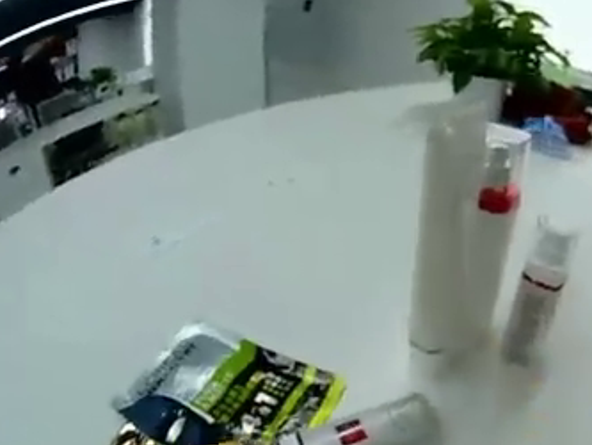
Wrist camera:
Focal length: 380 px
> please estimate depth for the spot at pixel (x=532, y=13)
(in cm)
79.0 centimeters
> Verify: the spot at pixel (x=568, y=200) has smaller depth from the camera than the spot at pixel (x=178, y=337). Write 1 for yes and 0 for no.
0
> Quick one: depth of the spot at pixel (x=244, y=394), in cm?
25.2 centimeters
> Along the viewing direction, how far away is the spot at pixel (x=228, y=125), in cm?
101.9 centimeters
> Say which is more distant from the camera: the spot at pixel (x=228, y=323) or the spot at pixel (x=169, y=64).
the spot at pixel (x=169, y=64)
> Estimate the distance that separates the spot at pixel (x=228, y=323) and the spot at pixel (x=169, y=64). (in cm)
263.6 centimeters
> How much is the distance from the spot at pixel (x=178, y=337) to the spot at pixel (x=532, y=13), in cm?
110.7 centimeters
